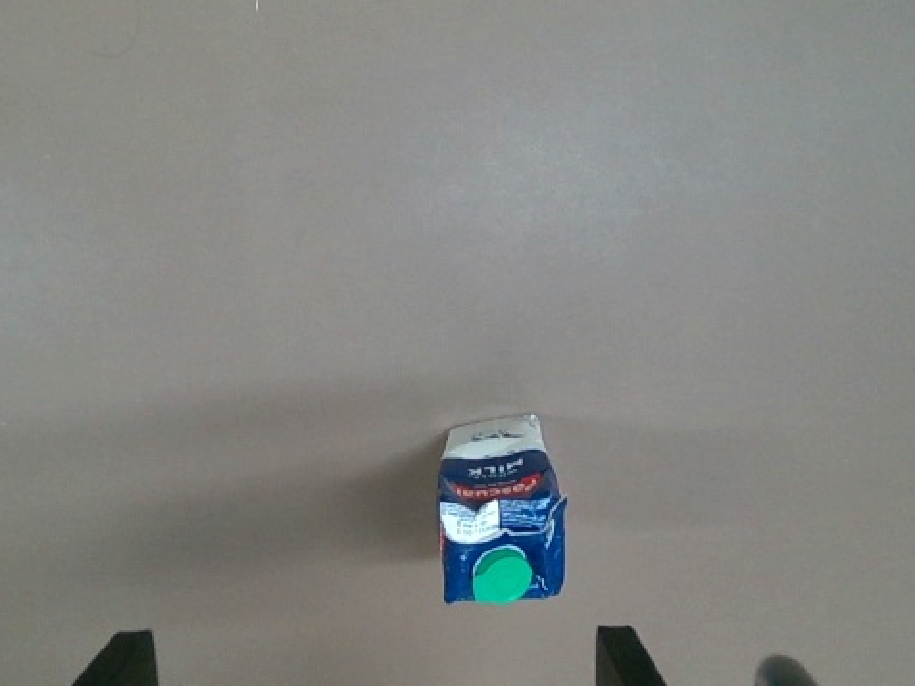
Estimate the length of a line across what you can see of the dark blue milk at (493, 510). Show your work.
Actual span ≈ 7.7 cm
Endpoints: (437, 510), (566, 510)
Span in the image = 566 − 437 = 129 px
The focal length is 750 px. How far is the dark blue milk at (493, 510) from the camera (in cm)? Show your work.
Depth = focal length × actual span / span in the image = 750 × 7.7 / 129 = 44.8 cm
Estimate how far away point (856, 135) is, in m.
0.558
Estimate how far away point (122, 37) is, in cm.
56.6
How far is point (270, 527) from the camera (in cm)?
62.3
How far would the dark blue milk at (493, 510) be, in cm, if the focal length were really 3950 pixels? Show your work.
Depth = focal length × actual span / span in the image = 3950 × 7.7 / 129 = 235.8 cm
